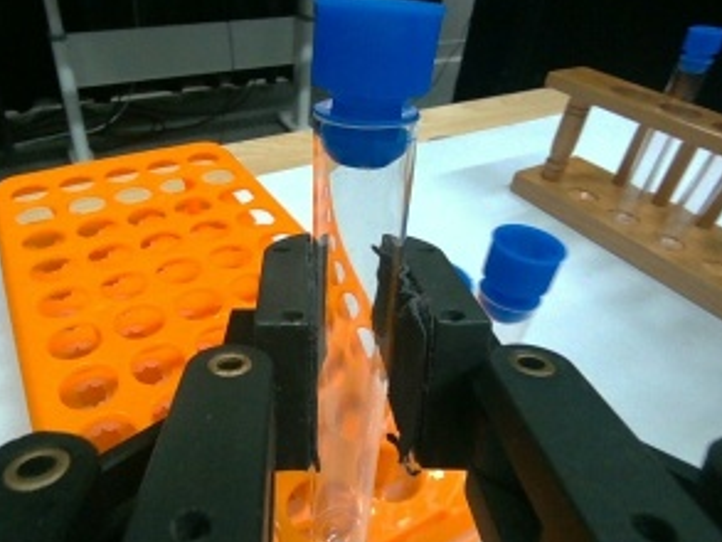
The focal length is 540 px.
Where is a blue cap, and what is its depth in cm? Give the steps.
Pixel: (528, 252)
Endpoints: (488, 259), (546, 288)
Apparent size = sqrt((546 - 488)^2 + (288 - 259)^2) = 65 px
Actual size: about 1.4 cm
Distance from the camera = focal length * actual size / apparent size = 540 * 1.4 / 65 = 11.6 cm
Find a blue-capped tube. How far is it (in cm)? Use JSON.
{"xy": [375, 33], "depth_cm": 5.5}
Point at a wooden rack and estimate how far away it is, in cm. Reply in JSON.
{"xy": [720, 269], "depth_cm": 29.6}
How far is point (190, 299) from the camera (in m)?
0.206
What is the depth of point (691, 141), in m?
0.277
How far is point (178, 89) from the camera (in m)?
2.145
